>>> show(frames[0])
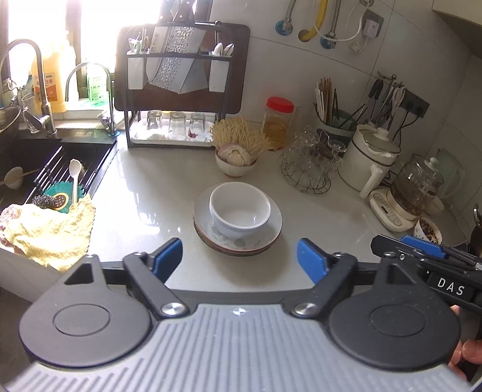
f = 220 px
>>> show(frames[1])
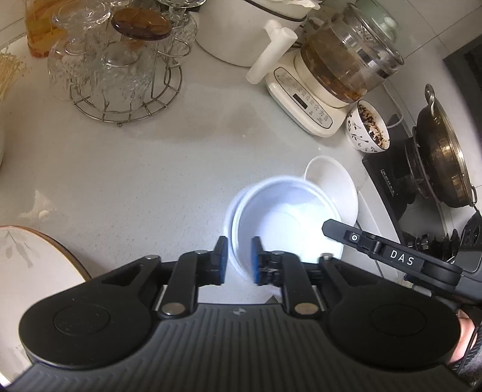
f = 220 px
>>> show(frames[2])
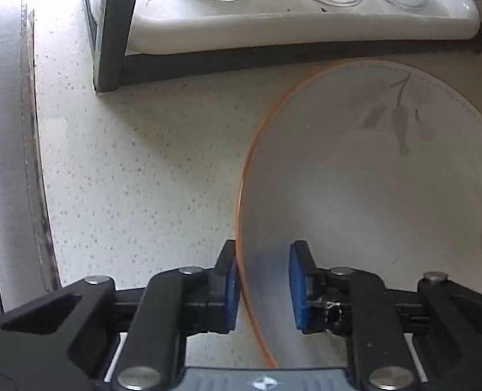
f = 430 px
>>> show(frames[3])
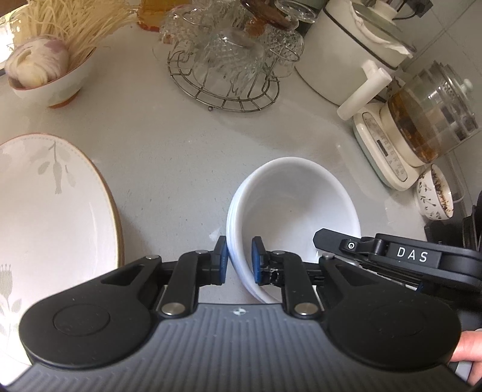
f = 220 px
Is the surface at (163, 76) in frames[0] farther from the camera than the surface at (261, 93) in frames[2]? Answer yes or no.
Yes.
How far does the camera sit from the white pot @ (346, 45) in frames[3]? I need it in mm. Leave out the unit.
267
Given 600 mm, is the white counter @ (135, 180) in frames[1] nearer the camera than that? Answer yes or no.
Yes.
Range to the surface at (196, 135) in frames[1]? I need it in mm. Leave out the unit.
291
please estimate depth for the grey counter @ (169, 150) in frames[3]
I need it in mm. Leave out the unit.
229
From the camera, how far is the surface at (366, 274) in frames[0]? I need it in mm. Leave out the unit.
85
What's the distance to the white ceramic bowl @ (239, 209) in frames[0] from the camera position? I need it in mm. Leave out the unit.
494
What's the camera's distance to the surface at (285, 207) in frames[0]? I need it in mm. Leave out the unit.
583
